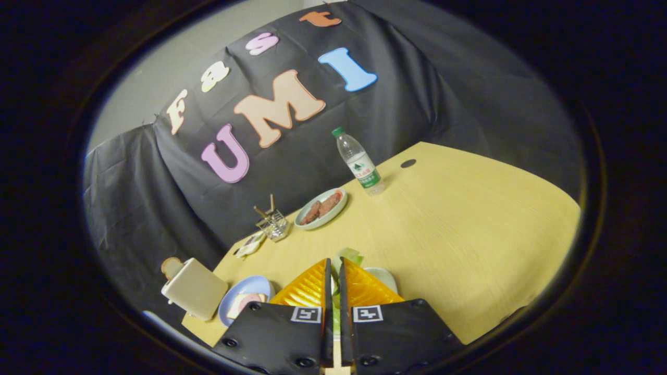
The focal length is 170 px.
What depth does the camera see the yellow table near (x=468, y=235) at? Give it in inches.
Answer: The distance between the lens and the yellow table near (x=468, y=235) is 7.8 inches.
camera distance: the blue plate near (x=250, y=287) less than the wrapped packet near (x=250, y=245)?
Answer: Yes
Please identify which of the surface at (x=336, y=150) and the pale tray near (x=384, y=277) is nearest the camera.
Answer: In this photo, of the surface at (x=336, y=150) and the pale tray near (x=384, y=277), the one closer to the camera is the pale tray near (x=384, y=277).
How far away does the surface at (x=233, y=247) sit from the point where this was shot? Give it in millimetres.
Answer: The surface at (x=233, y=247) lies at roughly 887 millimetres from the camera.
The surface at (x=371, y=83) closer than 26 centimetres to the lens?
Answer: No
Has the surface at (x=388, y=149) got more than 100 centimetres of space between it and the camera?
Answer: No
